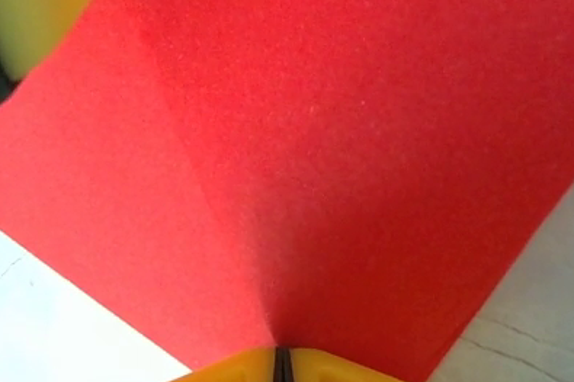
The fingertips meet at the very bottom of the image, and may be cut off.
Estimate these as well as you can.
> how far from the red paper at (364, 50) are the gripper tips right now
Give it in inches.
Around 2.2 in
